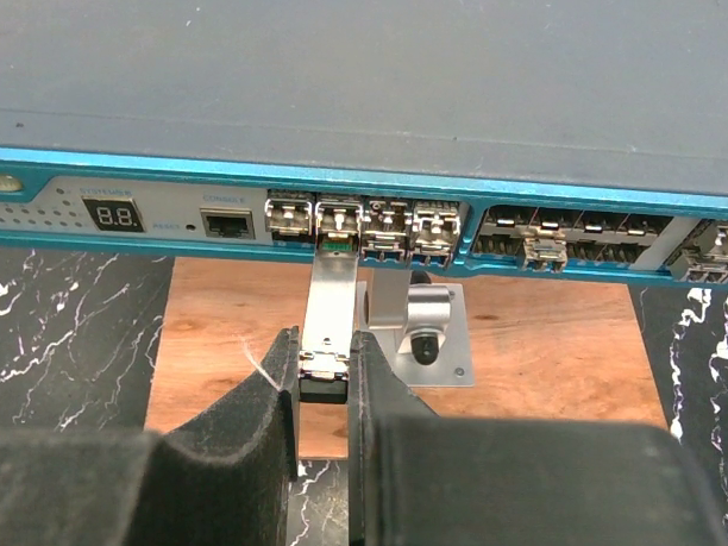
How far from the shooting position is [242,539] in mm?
61

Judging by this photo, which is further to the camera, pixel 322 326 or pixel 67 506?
pixel 322 326

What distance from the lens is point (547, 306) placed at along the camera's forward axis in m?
0.492

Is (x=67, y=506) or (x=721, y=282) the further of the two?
(x=721, y=282)

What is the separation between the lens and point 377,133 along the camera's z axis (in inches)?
6.10

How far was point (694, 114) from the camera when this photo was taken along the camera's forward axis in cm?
17.3

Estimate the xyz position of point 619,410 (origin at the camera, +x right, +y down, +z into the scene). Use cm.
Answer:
(22.2, 12.0, 44.9)

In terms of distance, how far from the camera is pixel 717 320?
517mm

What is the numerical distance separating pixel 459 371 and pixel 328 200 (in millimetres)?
333

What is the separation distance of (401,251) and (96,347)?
0.377 metres

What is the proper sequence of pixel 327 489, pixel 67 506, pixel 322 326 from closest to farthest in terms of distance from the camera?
pixel 67 506 < pixel 322 326 < pixel 327 489

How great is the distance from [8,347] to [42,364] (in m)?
0.034

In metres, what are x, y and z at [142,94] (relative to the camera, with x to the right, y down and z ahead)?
(-0.068, -0.055, 0.158)

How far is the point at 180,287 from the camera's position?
1.524 ft

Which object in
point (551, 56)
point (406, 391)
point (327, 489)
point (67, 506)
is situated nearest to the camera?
point (67, 506)

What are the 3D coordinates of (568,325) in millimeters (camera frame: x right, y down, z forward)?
(191, 49, 484)

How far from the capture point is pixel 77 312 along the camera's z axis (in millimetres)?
455

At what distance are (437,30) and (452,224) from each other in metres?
0.086

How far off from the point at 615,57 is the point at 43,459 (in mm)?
214

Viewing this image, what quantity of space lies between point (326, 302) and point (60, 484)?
11.3 cm

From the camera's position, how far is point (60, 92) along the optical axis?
15.6cm

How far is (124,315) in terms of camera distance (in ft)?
1.501
